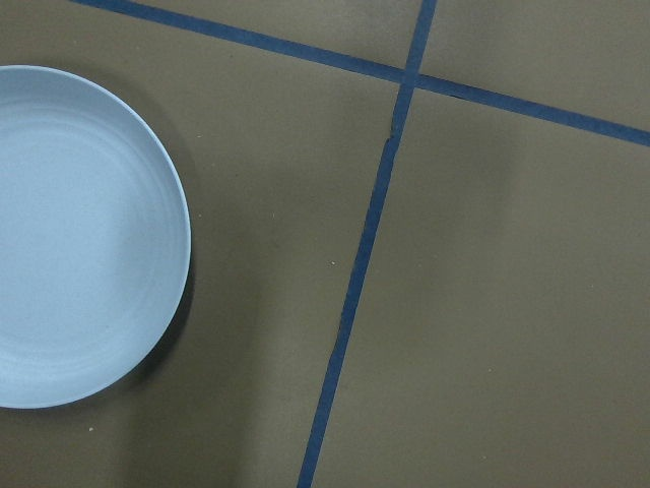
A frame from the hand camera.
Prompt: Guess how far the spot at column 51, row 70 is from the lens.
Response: About 0.31 m.

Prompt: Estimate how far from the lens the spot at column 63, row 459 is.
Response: About 0.34 m.

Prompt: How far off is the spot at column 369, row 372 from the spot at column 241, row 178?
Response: About 0.17 m.

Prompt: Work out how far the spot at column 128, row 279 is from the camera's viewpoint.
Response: About 0.33 m.

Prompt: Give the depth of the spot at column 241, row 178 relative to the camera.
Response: About 0.33 m.

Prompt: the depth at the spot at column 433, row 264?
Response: About 0.34 m.

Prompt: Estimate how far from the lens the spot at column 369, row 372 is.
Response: About 0.34 m.

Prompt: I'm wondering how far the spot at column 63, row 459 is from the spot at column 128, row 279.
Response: About 0.14 m.

